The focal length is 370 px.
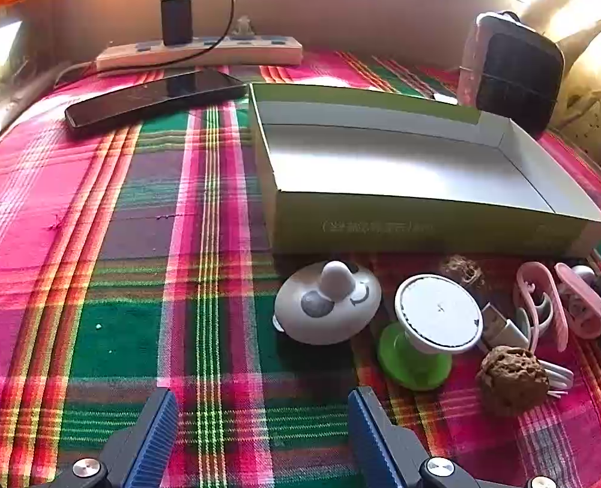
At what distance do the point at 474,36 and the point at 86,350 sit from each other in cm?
41.7

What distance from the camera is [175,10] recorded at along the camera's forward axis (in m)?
0.370

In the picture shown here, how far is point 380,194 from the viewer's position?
160 mm

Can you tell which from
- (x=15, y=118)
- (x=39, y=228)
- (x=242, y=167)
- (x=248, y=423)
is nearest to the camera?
(x=248, y=423)

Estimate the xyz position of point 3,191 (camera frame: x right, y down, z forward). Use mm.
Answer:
(-204, -47, 197)

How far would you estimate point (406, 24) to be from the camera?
542mm

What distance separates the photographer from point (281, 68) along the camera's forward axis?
1.350ft

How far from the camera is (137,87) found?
312 millimetres

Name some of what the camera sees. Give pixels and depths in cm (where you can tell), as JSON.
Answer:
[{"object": "white-and-green stand", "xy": [433, 325], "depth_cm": 11.6}, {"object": "white knobbed lid", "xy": [325, 304], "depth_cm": 13.2}, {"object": "pink case", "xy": [586, 303]}, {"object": "phone", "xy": [154, 97], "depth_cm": 28.6}, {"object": "walnut", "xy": [511, 379], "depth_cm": 11.2}]

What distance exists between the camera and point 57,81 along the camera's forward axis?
0.385m

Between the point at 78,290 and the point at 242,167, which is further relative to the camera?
the point at 242,167

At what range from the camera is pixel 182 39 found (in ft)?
1.316

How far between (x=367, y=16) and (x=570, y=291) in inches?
21.56

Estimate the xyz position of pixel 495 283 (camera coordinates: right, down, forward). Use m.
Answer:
(0.107, 0.018, 0.182)

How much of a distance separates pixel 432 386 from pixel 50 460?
0.145 metres

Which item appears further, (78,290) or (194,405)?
(78,290)

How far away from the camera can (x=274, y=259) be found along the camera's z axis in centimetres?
17.3

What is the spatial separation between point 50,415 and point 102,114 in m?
0.242
